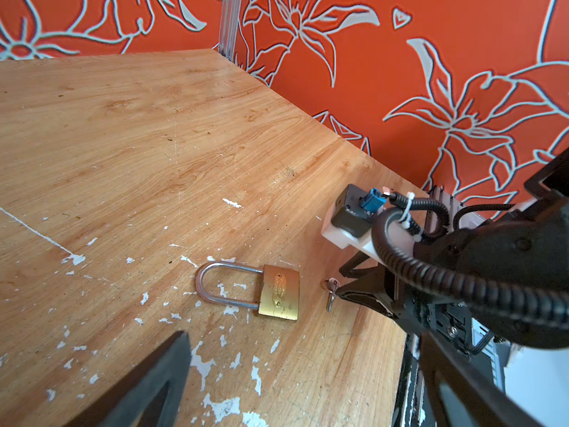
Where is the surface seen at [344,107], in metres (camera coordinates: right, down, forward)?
(0.172, -0.279, 0.652)

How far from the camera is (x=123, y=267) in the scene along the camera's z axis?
26.5cm

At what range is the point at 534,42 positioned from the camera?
39.9cm

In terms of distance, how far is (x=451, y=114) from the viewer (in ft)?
1.71

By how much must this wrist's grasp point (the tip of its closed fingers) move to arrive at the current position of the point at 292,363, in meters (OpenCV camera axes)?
(0.003, 0.097, 0.157)

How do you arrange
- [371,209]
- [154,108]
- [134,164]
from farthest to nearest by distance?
[154,108], [134,164], [371,209]

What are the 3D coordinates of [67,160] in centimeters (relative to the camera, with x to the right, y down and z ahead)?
(-27.3, -6.4, 32.5)

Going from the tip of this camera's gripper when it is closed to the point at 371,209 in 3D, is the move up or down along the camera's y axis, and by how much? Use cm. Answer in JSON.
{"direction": "up", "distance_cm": 5.1}

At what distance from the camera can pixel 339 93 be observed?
64.1 centimetres

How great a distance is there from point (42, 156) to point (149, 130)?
0.13 m

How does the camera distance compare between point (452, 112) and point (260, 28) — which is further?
point (260, 28)

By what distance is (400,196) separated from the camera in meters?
0.18

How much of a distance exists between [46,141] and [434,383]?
461 millimetres

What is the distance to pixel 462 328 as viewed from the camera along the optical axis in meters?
0.33

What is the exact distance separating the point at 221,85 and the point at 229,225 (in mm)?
396

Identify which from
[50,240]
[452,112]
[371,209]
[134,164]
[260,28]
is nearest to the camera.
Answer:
[371,209]

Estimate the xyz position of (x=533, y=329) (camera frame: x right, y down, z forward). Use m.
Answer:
(0.126, 0.055, 0.113)

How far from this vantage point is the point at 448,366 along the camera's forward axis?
2.97 inches

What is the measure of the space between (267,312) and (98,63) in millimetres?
539

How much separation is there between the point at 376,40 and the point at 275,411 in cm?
67.1

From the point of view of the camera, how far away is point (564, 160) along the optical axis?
5.95 inches

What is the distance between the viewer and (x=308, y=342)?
0.883 ft

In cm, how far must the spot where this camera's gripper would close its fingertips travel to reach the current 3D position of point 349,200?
12.4

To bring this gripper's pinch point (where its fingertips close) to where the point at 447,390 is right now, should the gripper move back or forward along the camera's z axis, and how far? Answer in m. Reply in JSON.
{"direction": "back", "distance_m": 0.018}

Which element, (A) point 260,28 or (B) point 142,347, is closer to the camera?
(B) point 142,347

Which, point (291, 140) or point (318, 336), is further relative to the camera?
point (291, 140)

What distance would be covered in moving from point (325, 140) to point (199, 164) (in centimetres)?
30.9
